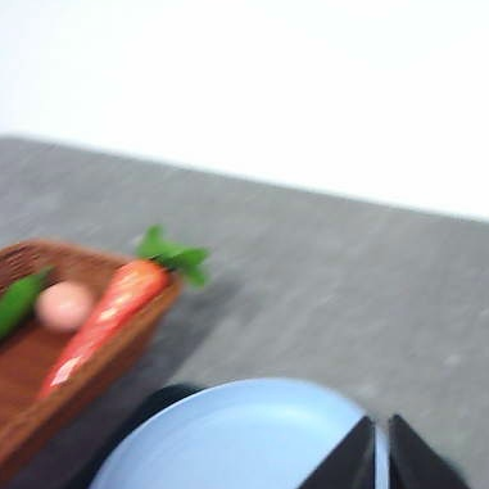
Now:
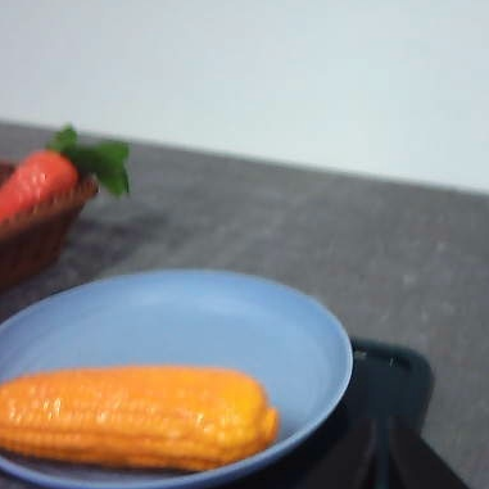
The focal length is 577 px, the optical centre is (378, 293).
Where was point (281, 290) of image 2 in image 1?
[337, 401]
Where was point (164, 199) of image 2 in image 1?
[236, 257]
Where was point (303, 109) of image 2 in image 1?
[360, 150]
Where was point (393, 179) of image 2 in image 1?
[446, 214]
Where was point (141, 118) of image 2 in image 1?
[211, 152]
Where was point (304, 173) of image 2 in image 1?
[361, 211]
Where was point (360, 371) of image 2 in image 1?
hidden
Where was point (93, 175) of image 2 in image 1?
[177, 273]
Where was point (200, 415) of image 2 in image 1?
out of view
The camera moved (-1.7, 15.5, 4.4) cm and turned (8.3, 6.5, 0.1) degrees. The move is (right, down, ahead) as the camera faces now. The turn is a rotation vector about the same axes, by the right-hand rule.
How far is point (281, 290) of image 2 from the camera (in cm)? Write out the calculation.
In image 1: (337, 401)
Lens distortion: small
Without the rotation = (337, 401) rotated by (-8.3, -6.5, -0.1) degrees = (268, 493)
Parallax in y = 493 - 290 = 203 px
Pixels from centre = 493 - 293 = 200 px
Depth = (focal length * move down - pixels from centre * move ahead) / parallax = (577 * 15.5 - 200 * 4.4) / 203 = (8943.5 - 880) / 203 = 8063.5 / 203 = 39.7 cm
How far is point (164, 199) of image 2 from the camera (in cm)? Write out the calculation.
In image 1: (236, 257)
Lens distortion: small
Without the rotation = (236, 257) rotated by (-8.3, -6.5, -0.1) degrees = (164, 341)
Parallax in y = 341 - 199 = 142 px
Pixels from centre = 341 - 293 = 48 px
Depth = (focal length * move down - pixels from centre * move ahead) / parallax = (577 * 15.5 - 48 * 4.4) / 142 = (8943.5 - 211.2) / 142 = 8732.3 / 142 = 61.5 cm
